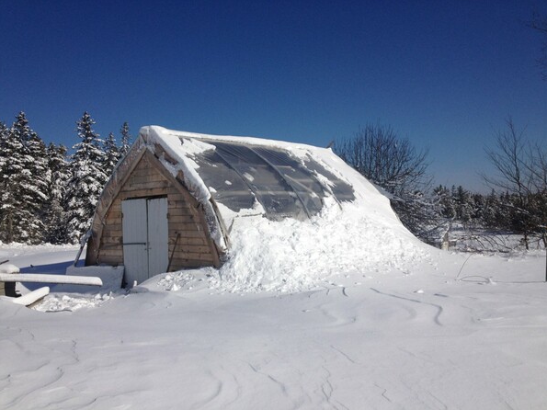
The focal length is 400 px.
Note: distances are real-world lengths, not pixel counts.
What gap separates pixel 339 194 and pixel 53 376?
370 inches

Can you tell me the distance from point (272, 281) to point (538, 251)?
878cm

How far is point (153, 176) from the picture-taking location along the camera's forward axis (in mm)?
9966

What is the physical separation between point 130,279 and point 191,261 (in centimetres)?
252

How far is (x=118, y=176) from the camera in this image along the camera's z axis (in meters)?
10.6

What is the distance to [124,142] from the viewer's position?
43066mm

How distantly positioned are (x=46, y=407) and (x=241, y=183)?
7.20 m

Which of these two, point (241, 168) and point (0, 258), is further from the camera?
point (0, 258)

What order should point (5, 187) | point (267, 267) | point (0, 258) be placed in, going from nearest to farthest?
point (267, 267), point (0, 258), point (5, 187)

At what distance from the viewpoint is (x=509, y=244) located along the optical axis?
599 inches

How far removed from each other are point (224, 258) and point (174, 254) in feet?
5.88

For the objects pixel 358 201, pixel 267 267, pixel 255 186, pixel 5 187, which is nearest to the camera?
pixel 267 267

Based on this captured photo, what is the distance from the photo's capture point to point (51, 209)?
3727cm

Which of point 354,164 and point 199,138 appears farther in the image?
point 354,164

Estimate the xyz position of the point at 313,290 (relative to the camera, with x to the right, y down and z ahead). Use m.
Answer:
(0.69, 1.44, 6.80)

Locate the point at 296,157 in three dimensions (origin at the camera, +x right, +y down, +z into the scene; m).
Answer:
(0.74, -1.52, 12.88)

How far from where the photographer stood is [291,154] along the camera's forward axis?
42.6 ft

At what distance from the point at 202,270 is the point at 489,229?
11.8m

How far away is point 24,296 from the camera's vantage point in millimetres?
6845

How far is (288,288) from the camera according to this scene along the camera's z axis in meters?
7.08

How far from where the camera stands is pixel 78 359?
365 centimetres

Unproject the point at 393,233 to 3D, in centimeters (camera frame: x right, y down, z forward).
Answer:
(316, 77, 1060)

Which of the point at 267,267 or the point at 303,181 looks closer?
the point at 267,267
